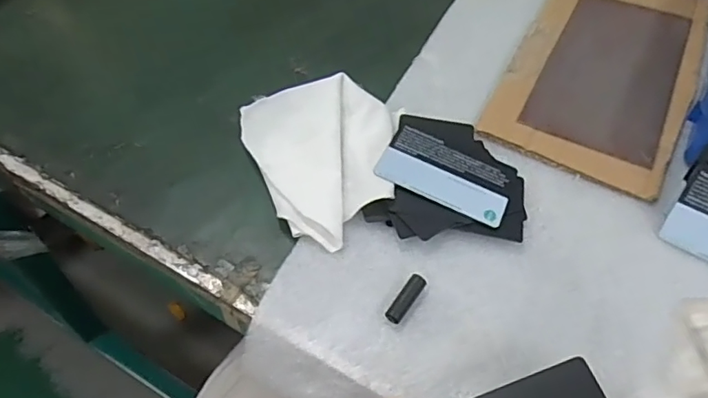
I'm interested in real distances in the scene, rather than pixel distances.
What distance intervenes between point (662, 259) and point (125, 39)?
431mm

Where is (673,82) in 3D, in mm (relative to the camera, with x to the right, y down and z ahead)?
(254, -92, 431)

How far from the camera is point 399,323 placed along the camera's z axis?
0.310 m

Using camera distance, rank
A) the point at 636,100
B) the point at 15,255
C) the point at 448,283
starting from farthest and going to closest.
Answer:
the point at 15,255
the point at 636,100
the point at 448,283

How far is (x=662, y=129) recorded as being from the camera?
1.309ft

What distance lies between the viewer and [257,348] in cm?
30.8

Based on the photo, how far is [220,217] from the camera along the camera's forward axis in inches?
13.59

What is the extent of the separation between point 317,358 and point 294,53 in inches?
9.83

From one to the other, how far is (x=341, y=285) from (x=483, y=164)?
0.416 ft

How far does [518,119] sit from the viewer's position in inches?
15.56

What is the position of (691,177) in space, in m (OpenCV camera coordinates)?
(0.217, -0.014, 0.350)

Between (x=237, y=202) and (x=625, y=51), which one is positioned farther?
(x=625, y=51)

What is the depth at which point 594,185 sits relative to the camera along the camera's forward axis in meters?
0.372

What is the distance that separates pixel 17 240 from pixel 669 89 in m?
0.680

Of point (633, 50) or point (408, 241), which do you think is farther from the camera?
point (633, 50)

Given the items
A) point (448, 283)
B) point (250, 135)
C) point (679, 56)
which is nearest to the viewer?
point (448, 283)

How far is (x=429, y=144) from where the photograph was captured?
368 millimetres

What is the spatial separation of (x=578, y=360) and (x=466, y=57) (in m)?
0.279

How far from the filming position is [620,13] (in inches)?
18.91

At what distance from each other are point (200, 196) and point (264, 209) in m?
0.044

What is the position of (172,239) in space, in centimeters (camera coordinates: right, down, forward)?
(-11.2, 2.5, 33.5)

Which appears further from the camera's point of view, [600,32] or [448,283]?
[600,32]

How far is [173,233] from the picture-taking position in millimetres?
338
